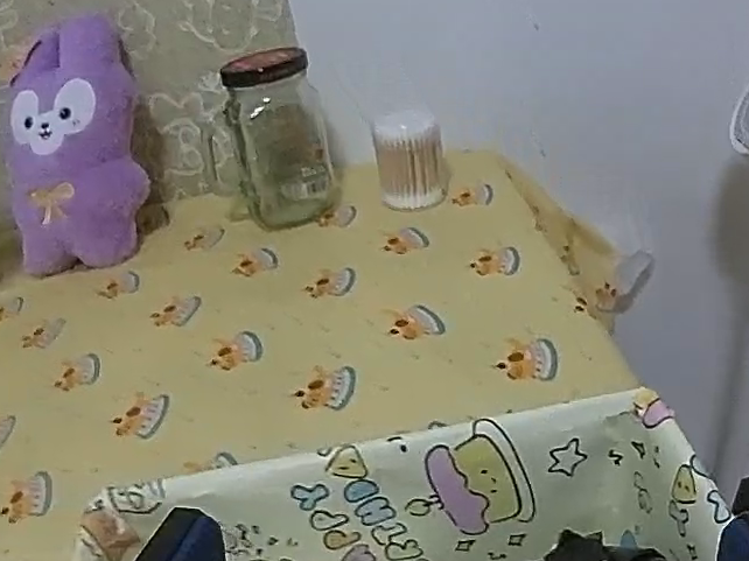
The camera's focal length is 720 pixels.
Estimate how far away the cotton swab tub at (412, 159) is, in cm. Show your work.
Actual size ≈ 8.4 cm
Edges: (403, 111), (419, 209)
Size in pixels = √((419 − 403)² + (209 − 111)²) = 99 px
Depth = focal length × actual size ÷ size in pixels = 720 × 8.4 ÷ 99 = 61.1 cm
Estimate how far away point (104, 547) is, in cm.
20.2
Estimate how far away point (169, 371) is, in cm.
43.8
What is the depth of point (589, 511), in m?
0.253
